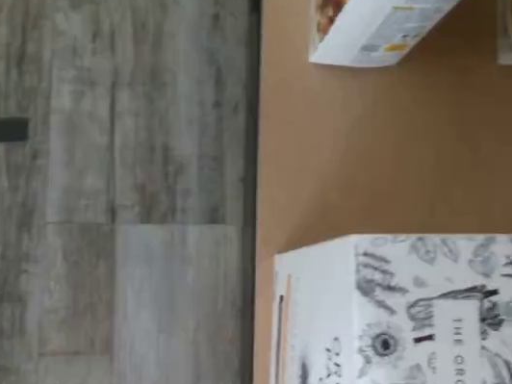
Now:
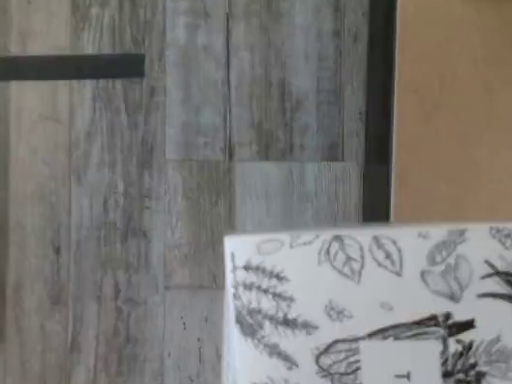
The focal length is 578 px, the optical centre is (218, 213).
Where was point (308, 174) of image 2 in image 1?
[190, 236]
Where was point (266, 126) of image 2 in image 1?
[148, 190]
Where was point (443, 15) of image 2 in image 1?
[300, 87]
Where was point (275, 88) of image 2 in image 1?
[158, 153]
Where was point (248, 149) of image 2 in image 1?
[131, 211]
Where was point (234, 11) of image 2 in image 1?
[119, 80]
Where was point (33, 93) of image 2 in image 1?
out of view
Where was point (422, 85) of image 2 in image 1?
[282, 151]
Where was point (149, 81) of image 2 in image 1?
[32, 144]
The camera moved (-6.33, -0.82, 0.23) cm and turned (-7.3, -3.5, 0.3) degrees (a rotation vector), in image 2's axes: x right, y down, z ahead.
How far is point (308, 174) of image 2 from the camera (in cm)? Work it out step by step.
Match in image 1: (190, 236)
Lens distortion: small
Corrected for the turn = (190, 236) rotated by (7.3, 3.5, -0.3) degrees = (225, 162)
Shift in x = 225 − 308 = -83 px
Pixels from centre = 225 − 218 = 7 px
Depth = (focal length × move right − pixels from centre × move ahead) ÷ shift = (578 × (-6.33) − 7 × 0.23) ÷ (-83) = (-3658.74 − 1.61) ÷ (-83) = -3660.35 ÷ (-83) = 44.1 cm
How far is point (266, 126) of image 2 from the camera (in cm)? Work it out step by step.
Match in image 1: (148, 190)
Lens distortion: small
Corrected for the turn = (148, 190) rotated by (7.3, 3.5, -0.3) degrees = (183, 116)
Shift in x = 183 − 266 = -83 px
Pixels from centre = 183 − 218 = -35 px
Depth = (focal length × move right − pixels from centre × move ahead) ÷ shift = (578 × (-6.33) − (-35) × 0.23) ÷ (-83) = (-3658.74 − (-8.05)) ÷ (-83) = -3650.69 ÷ (-83) = 44.0 cm
